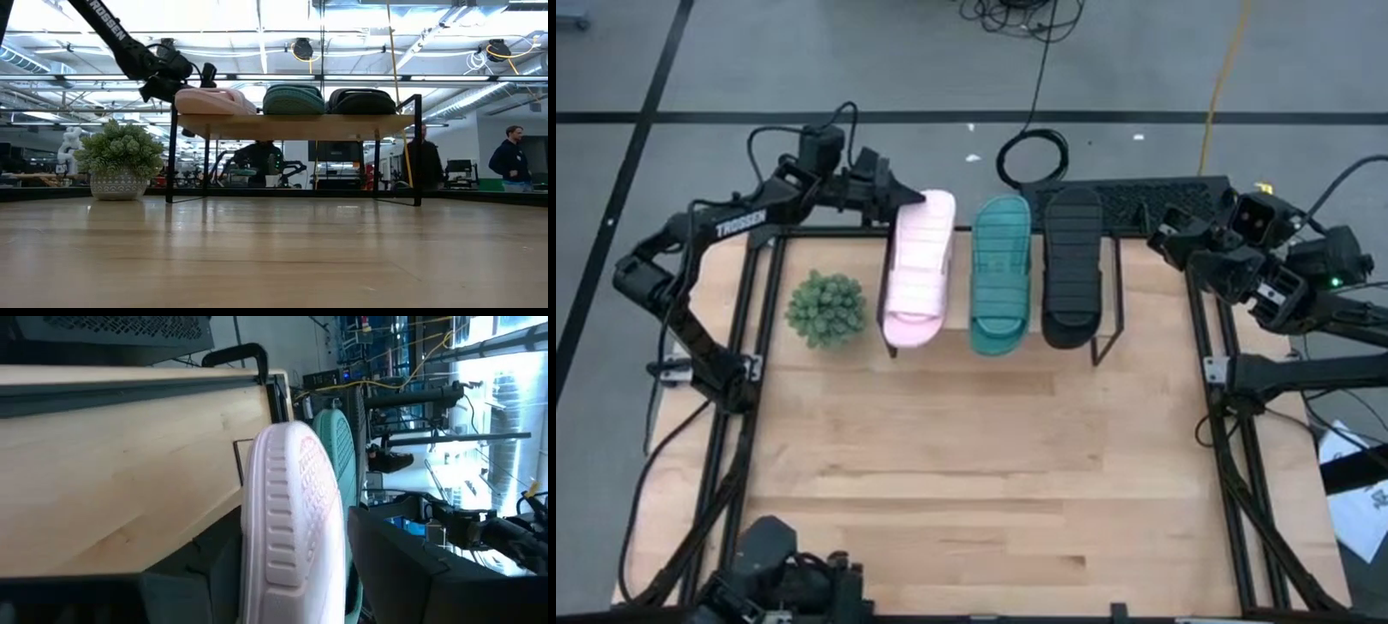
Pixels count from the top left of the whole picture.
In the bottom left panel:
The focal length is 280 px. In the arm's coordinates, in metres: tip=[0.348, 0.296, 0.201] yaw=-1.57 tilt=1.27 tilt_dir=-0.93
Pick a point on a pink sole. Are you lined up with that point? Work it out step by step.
Pink sole: pixel (291, 521)
Going straight down, the gripper lands at: (3, 530)
Offset right in the picture ≈ -0.025 m, after correcting for the viewing angle (in raw pixels, the point is right of the landing spot)
Offset up in the picture ≈ -0.003 m
Picture right, in the arm's axes = (cos(yaw), sin(yaw)) = (cos(-1.57), sin(-1.57)) = (0.001, -1.000)
Picture up, in the arm's axes = (-sin(yaw), cos(yaw)) = (1.000, 0.001)
Move = offset right × picture right + offset up × picture up = -0.025 × (0.001, -1.000) + (-0.003) × (1.000, 0.001) = (-0.003, 0.025) m
Goal = tip + move = (0.348, 0.296) + (-0.003, 0.025) = (0.345, 0.321) m
Distance to move = √((-0.003)² + 0.025²) = 0.025 m
Lined up (within 0.02 m)? 0.025 ≥ 0.02, so no
